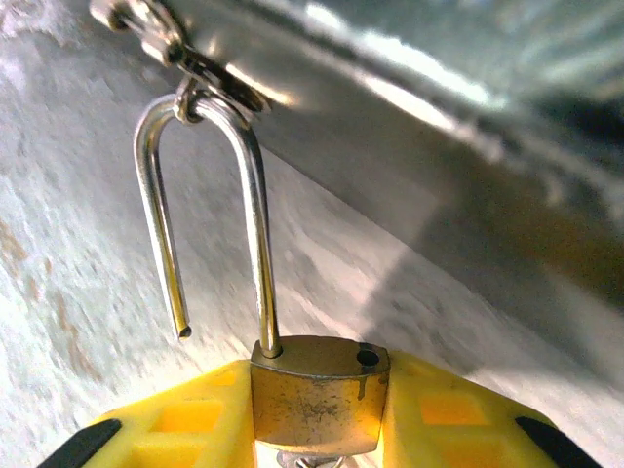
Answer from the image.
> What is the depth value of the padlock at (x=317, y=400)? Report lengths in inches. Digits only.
3.0
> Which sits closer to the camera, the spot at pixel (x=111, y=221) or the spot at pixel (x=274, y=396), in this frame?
spot at pixel (x=274, y=396)
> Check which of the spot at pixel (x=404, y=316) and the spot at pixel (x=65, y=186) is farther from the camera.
spot at pixel (x=65, y=186)
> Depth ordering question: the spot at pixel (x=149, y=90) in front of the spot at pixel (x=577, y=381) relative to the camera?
no
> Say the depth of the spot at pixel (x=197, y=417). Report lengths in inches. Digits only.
2.8
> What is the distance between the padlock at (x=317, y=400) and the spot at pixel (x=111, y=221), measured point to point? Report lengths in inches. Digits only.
3.8
